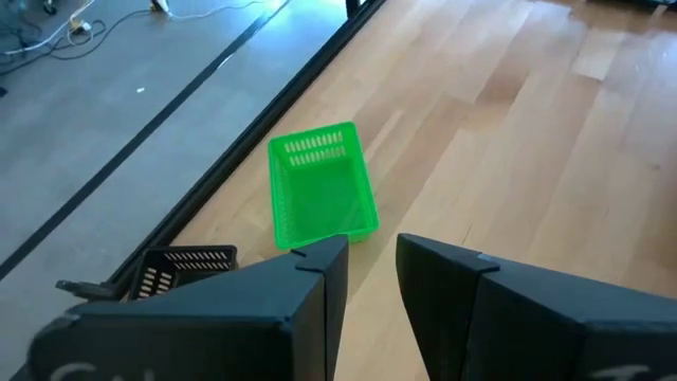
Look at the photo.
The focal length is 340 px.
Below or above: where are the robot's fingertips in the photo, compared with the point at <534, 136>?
Below
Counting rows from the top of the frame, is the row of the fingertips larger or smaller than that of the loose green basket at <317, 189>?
Larger
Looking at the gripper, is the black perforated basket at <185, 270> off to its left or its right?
Left
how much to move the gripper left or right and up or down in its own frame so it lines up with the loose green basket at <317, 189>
4.2 cm left, 9.3 cm down
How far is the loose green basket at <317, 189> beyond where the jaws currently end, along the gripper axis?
About 32.4 cm
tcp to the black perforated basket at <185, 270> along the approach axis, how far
About 24.9 cm
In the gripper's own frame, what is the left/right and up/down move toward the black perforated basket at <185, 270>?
19.4 cm left, 16.6 cm down
